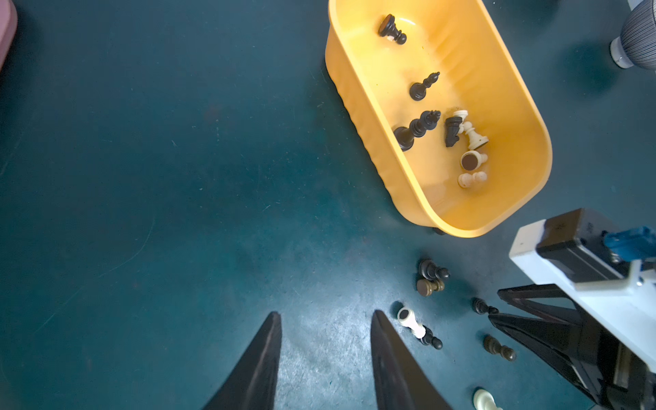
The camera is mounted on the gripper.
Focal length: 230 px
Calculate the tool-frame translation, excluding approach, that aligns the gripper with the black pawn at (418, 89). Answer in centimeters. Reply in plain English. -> Along its own axes, the gripper should go toward the black pawn at (418, 89) by 10.5cm to the right and 7.5cm up.
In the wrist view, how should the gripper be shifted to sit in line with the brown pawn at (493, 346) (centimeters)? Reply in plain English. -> Relative to where the gripper currently aims, the brown pawn at (493, 346) lies 17.9cm to the right and 15.3cm down.
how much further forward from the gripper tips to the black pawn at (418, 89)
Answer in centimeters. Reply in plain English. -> The black pawn at (418, 89) lies ahead of the gripper tips, along the gripper axis, by 22.2cm.
